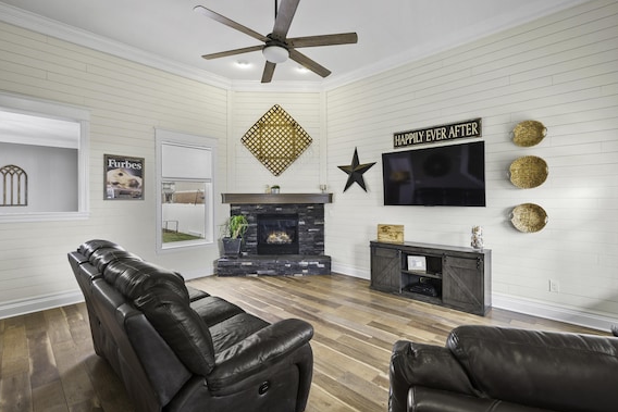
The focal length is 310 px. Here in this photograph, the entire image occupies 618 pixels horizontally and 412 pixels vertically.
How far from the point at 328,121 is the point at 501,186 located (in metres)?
3.03

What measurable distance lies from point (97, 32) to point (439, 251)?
5058 mm

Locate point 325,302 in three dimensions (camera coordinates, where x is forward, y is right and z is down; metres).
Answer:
(3.83, 0.22, 1.19)

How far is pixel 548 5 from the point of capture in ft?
10.1

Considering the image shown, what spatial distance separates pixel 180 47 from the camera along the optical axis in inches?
168

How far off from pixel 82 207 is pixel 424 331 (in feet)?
14.2

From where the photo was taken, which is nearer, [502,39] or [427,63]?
[502,39]

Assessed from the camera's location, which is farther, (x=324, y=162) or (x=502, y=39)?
(x=324, y=162)

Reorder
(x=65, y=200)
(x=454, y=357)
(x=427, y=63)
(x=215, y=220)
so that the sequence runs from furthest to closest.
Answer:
(x=65, y=200), (x=215, y=220), (x=427, y=63), (x=454, y=357)

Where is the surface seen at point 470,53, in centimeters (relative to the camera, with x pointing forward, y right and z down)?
(372, 203, -192)

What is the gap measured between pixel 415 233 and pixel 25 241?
4782 millimetres

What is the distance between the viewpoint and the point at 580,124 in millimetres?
2972

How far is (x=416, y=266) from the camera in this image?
3932mm

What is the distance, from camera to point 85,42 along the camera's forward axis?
394 centimetres

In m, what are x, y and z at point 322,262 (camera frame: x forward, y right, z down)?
(5.21, 0.24, 0.95)

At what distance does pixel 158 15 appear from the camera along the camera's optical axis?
3543 mm

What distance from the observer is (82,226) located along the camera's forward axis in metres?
4.00

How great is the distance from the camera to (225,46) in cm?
421

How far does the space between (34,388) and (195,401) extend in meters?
1.65

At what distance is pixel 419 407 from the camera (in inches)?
31.8

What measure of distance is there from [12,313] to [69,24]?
11.2 feet

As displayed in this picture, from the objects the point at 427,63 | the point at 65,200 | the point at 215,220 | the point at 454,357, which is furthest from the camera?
the point at 65,200
